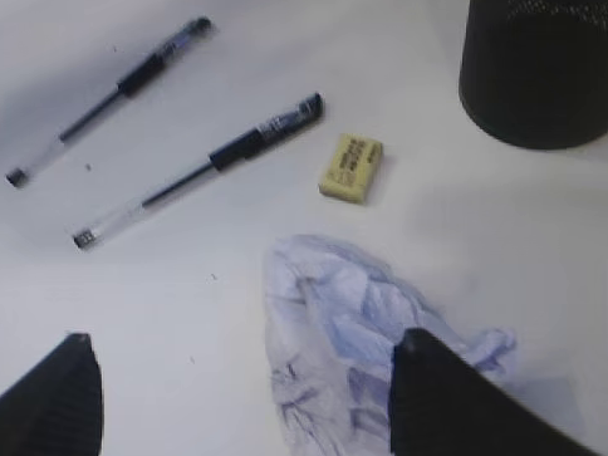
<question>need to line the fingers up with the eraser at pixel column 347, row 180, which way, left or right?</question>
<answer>Confirmed: right.</answer>
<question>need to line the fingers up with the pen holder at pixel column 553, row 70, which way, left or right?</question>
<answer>Confirmed: right.</answer>
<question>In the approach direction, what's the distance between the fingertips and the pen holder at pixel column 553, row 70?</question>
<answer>Something like 14.6cm.</answer>
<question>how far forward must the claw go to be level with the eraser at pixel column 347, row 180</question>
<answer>Around 17.8cm forward.</answer>
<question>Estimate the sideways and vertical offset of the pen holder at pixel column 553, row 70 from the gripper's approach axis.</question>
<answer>The gripper should go 12.7cm right and 2.5cm up.</answer>
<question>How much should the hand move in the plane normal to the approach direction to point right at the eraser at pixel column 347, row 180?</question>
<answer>You'd move 5.4cm right and 3.3cm down.</answer>
